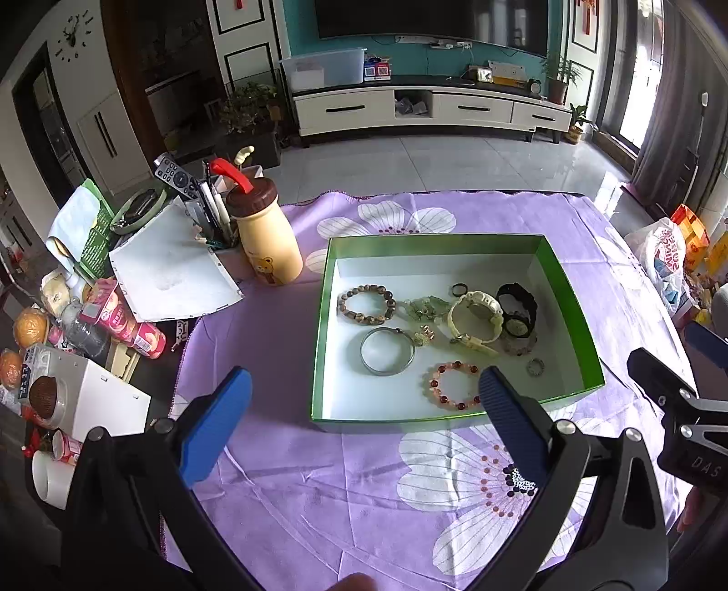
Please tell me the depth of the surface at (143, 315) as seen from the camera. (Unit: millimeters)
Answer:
around 226 mm
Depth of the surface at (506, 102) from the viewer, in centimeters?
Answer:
around 139.7 cm
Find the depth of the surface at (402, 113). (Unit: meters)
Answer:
around 1.526 m
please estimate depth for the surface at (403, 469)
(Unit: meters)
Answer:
around 0.226 m
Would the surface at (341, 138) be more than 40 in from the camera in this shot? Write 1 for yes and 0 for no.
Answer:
1
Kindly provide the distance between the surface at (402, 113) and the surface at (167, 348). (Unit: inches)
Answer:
around 70.0 in
